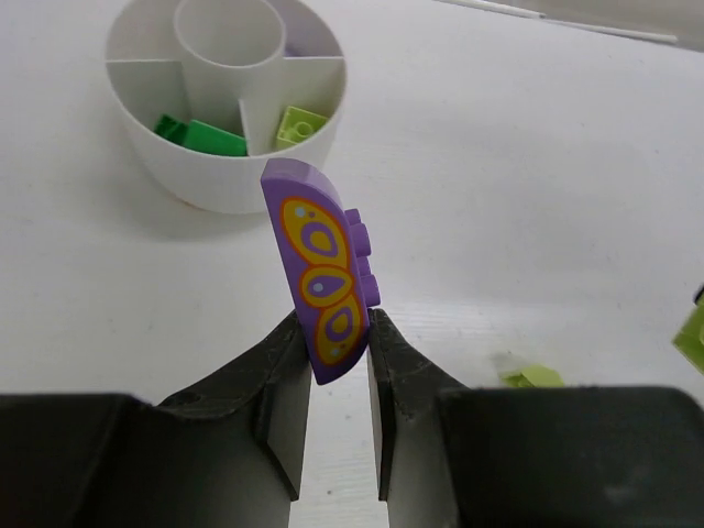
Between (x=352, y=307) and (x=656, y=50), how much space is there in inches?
24.80

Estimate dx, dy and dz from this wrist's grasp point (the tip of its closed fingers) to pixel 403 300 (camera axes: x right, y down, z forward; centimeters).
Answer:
(4.4, 0.8, 19.0)

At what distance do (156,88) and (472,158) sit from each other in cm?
27.3

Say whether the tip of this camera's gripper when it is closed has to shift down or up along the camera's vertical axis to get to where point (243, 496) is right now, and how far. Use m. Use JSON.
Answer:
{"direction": "down", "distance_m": 0.019}

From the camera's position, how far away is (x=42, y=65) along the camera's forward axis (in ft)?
1.120

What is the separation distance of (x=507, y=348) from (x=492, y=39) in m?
0.345

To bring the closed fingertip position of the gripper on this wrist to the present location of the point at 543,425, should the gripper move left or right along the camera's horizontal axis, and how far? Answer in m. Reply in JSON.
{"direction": "right", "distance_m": 0.020}

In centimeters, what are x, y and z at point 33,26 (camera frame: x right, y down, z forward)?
(-26.5, -20.0, 35.1)

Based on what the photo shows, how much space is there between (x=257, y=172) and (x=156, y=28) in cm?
13.5

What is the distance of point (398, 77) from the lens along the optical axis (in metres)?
0.422

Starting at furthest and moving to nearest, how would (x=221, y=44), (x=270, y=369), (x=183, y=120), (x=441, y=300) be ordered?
(x=441, y=300), (x=183, y=120), (x=221, y=44), (x=270, y=369)

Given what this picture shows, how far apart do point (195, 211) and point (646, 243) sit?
41.7 cm

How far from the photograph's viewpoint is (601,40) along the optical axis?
0.518 metres

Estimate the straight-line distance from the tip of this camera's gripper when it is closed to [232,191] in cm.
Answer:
16.0

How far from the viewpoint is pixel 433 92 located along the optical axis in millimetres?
425

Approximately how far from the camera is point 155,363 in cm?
28.4

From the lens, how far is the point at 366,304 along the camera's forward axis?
129 mm

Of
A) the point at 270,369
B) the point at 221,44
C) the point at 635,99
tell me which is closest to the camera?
the point at 270,369

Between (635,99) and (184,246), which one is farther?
(635,99)

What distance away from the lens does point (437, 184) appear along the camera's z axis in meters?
0.387

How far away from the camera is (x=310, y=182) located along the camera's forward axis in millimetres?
113

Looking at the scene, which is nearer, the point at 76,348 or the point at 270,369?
the point at 270,369

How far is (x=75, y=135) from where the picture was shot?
12.87 inches

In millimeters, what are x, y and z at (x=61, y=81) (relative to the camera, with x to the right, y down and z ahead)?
(-235, -150, 340)

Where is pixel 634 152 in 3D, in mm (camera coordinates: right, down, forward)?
(301, -127, 460)

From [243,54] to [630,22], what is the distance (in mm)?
545
